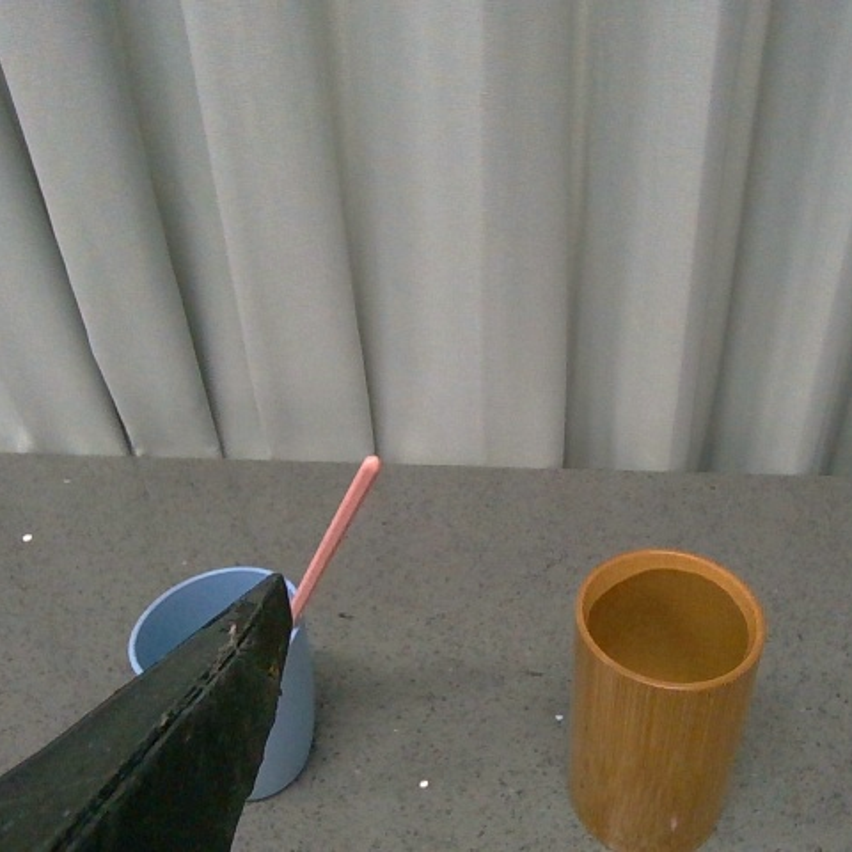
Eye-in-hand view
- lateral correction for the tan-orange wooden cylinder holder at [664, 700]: right
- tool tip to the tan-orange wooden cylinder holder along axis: 0.115 metres
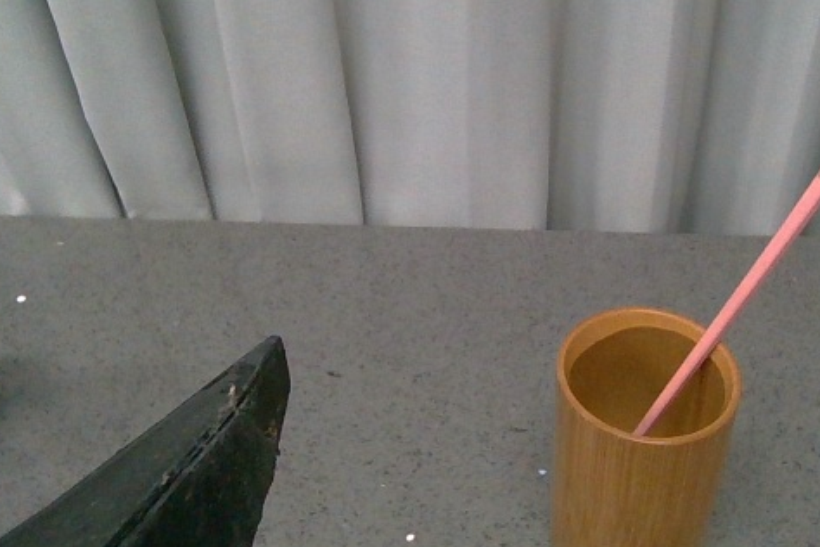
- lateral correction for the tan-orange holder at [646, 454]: right
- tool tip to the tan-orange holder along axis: 0.116 metres
